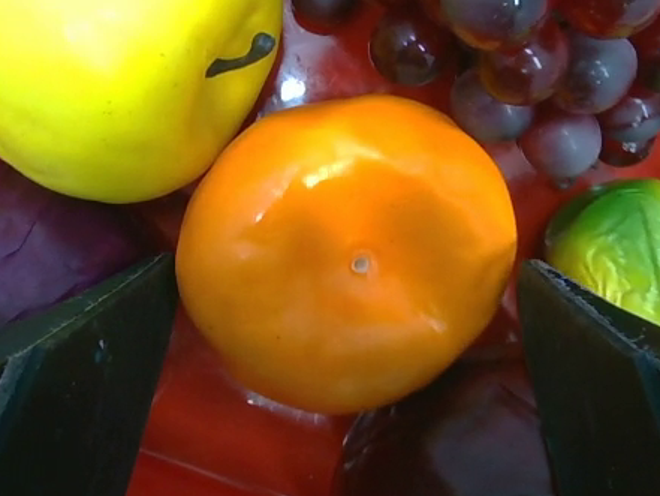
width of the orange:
0.074 m.
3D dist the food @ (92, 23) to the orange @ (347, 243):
0.064 m.
